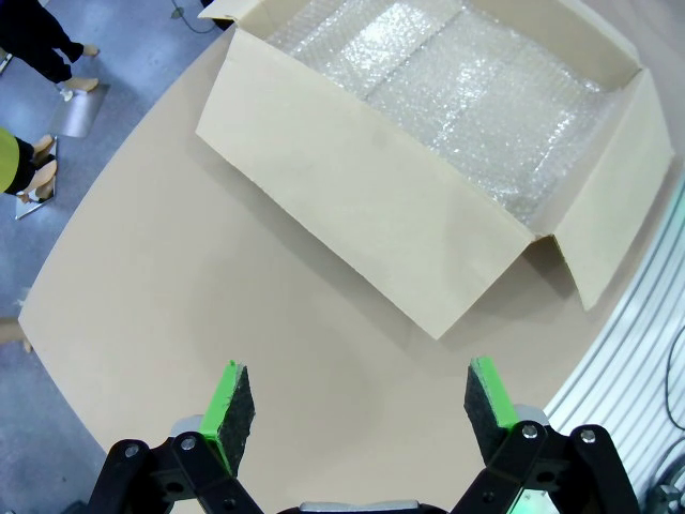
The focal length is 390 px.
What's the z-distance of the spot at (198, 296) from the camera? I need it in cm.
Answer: roughly 41.3 centimeters
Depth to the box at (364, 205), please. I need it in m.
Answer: roughly 0.338 meters
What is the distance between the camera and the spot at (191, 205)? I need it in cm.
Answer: roughly 42.7 centimeters
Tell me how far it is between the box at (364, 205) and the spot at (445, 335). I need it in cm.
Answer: roughly 15.6 centimeters
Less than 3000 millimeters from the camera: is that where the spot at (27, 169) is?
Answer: yes
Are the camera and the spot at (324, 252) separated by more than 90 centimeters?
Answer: no
